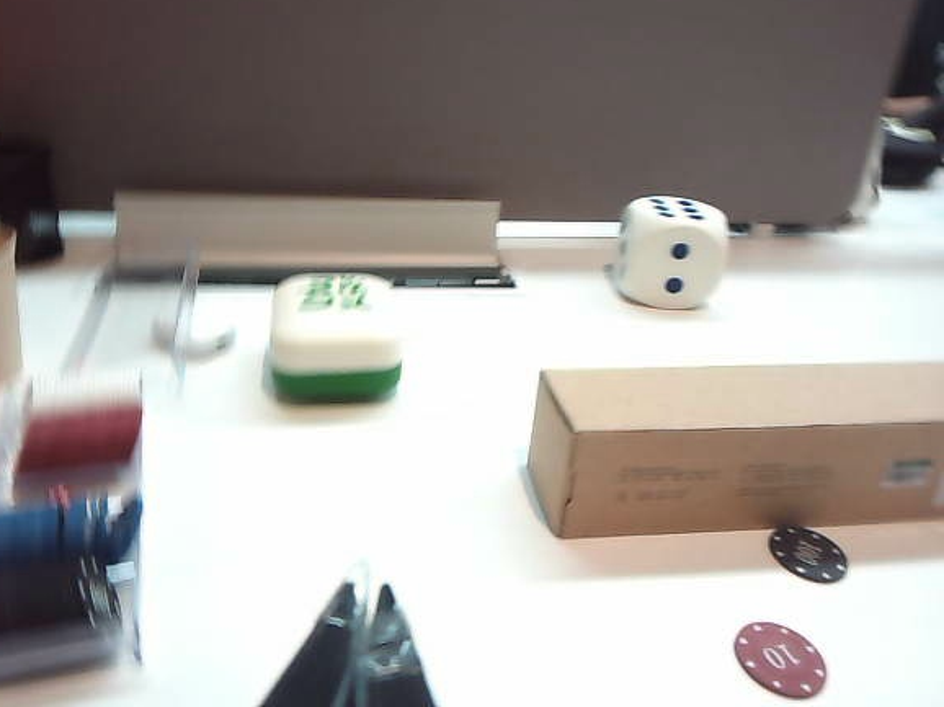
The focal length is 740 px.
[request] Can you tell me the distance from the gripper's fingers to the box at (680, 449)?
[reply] 31.3 centimetres.
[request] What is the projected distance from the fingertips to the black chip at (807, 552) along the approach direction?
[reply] 22.0 centimetres.
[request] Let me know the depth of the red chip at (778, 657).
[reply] 32.9 centimetres.
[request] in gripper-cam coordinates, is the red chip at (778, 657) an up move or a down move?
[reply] Down.
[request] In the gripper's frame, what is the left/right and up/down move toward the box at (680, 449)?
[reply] Right 13.1 centimetres, then down 16.2 centimetres.
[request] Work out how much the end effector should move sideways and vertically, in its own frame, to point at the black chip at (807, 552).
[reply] Right 20.3 centimetres, then down 21.9 centimetres.
